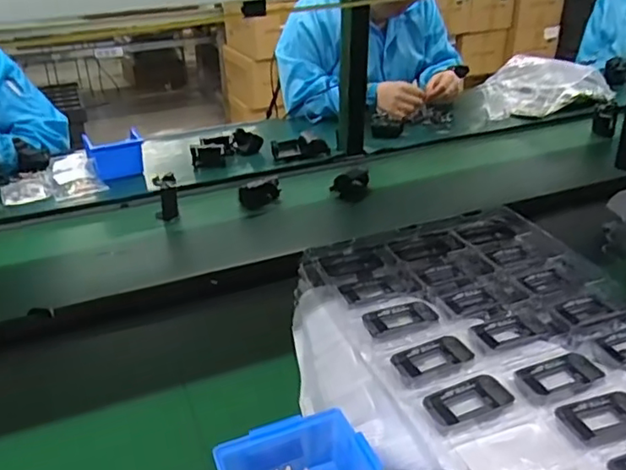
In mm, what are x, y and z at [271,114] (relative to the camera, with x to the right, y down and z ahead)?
(-118, -343, 1684)

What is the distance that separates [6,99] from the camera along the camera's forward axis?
120.5 cm

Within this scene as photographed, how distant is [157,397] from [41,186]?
48.5 cm

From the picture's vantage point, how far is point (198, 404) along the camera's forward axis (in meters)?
0.804

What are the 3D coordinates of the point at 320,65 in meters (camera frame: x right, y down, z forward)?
(0.018, -0.415, 1.454)

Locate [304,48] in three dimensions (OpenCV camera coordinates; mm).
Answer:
(-21, -456, 1450)

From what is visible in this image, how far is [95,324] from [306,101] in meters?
0.840

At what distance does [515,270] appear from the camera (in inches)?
26.90

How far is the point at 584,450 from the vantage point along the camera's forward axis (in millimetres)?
478

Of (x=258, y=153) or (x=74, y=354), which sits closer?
(x=74, y=354)

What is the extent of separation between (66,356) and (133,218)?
35.1cm

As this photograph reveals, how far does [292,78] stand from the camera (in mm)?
1471

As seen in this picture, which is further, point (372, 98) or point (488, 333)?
point (372, 98)

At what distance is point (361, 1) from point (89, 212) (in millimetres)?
626

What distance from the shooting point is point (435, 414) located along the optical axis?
1.646 feet

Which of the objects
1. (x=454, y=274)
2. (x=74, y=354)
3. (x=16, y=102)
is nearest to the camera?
(x=454, y=274)

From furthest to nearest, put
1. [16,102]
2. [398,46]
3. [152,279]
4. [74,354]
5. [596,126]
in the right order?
[398,46] > [596,126] > [16,102] > [152,279] > [74,354]

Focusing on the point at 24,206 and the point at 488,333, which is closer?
the point at 488,333

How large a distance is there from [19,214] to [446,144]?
0.989 m

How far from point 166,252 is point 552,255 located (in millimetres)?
597

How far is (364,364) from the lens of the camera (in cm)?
57.3

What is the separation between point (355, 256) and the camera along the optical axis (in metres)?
0.714

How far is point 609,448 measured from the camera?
1.566 feet
